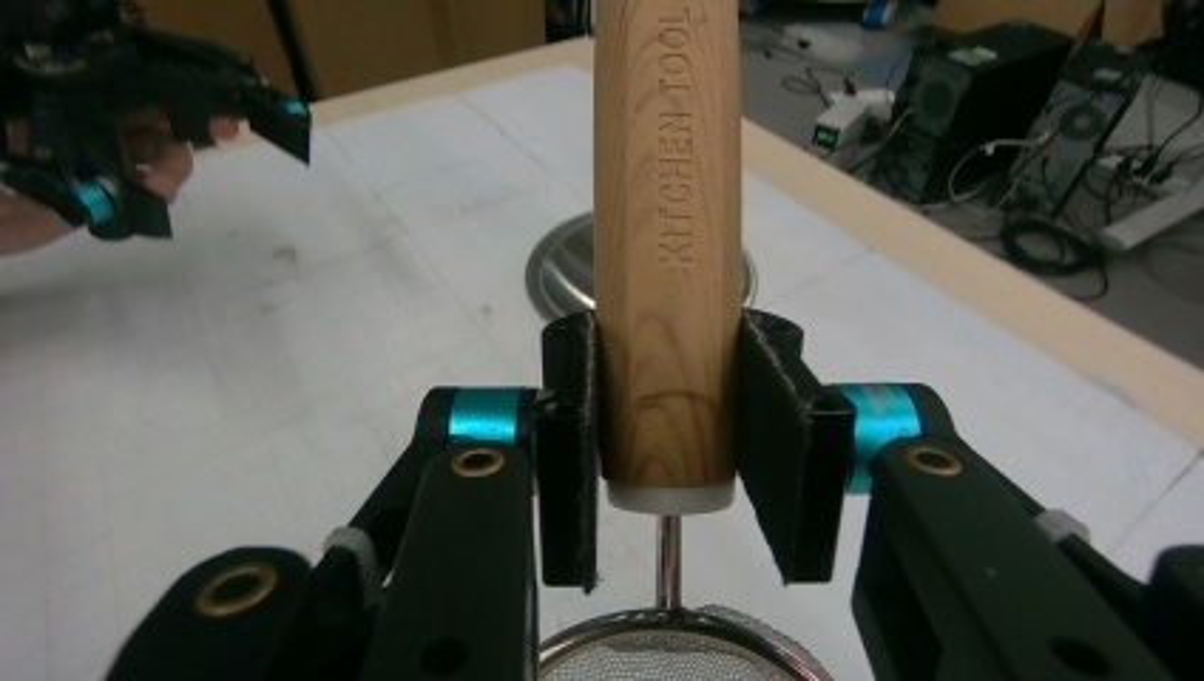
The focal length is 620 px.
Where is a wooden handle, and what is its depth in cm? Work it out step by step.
Location: (665, 78)
Opposite edges: (597, 256), (739, 256)
Apparent size = 739 - 597 = 142 px
True size ≈ 2.2 cm
Depth = focal length × true size / apparent size = 620 × 2.2 / 142 = 9.6 cm
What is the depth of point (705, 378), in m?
0.094
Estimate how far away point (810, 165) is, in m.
0.524
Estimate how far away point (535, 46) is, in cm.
205.7
